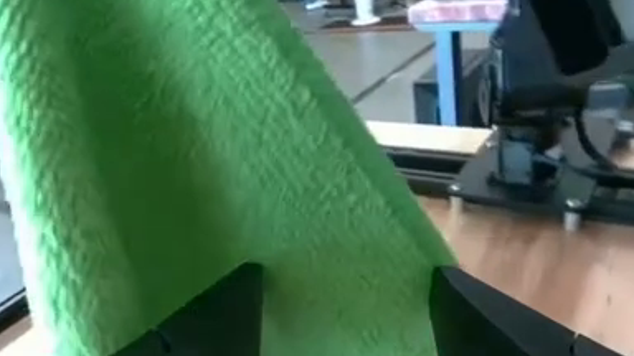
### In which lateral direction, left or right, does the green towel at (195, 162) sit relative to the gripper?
left

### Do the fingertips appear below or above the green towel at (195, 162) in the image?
below

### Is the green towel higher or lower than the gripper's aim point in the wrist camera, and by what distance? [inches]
up: 1.0

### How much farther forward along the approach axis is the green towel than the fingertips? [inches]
0.3

